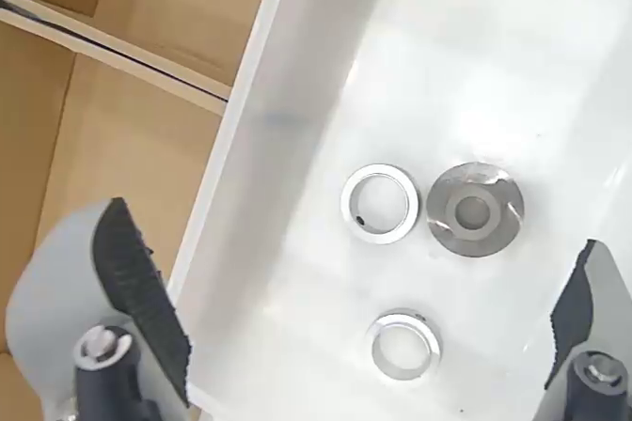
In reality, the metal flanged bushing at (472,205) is 5.4 centimeters wide.
